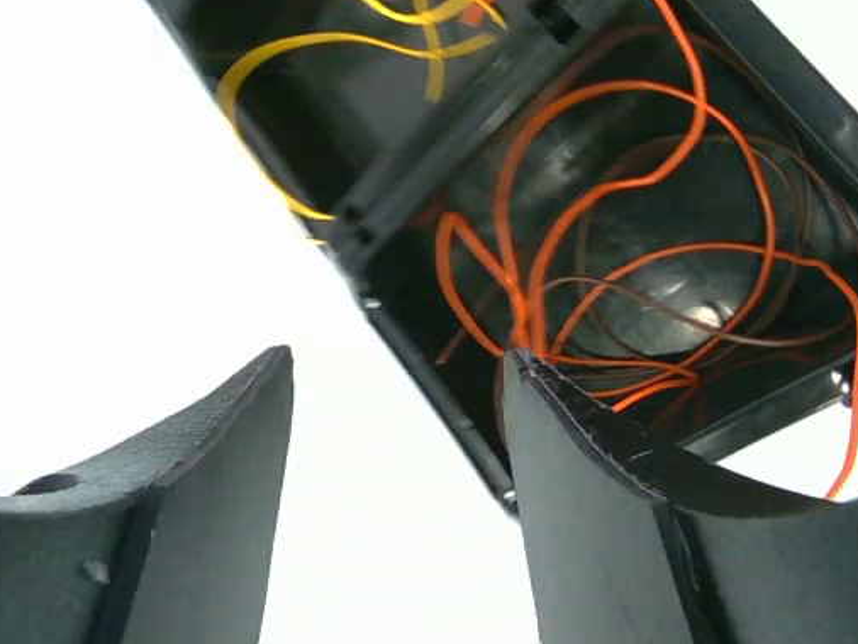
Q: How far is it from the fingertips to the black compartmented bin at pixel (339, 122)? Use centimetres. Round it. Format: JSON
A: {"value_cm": 19}
